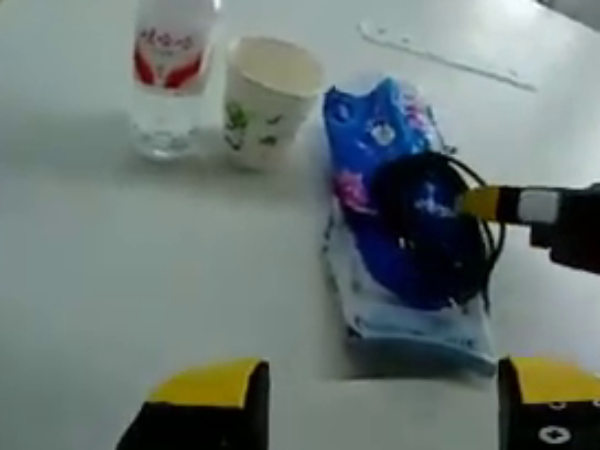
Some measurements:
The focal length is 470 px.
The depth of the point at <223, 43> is 455 millimeters.
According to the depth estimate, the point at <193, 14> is 246 millimeters from the camera.
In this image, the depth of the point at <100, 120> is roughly 335 millimeters.
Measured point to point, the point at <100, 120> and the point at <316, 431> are 268 millimeters apart.
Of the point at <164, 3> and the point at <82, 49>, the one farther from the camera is the point at <82, 49>.
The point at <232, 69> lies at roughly 293 millimeters from the camera.
